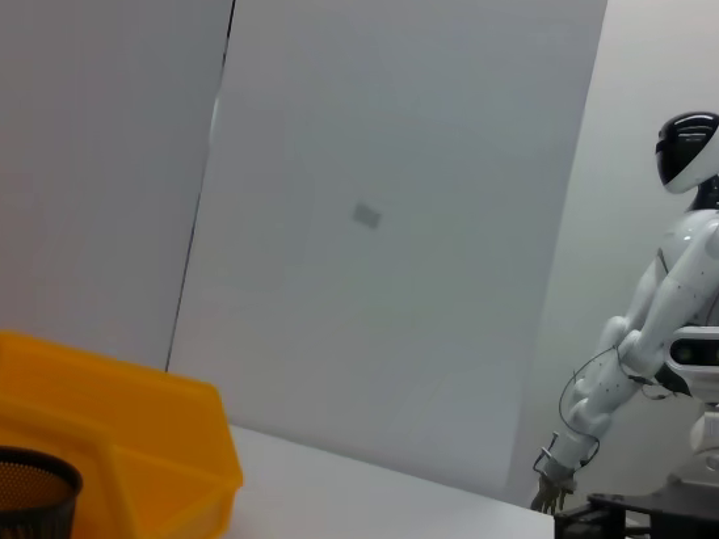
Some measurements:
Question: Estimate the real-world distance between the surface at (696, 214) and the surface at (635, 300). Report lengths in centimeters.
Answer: Roughly 32.5cm.

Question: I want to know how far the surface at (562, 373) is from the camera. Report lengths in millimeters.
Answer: Roughly 2705mm.

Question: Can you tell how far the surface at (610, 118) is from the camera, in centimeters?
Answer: Roughly 266.2cm.

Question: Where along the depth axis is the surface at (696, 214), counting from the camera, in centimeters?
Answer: Roughly 197.7cm.

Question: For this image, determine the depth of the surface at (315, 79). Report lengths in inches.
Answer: Roughly 34.7in.

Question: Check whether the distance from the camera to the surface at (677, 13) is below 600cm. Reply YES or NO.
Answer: YES.

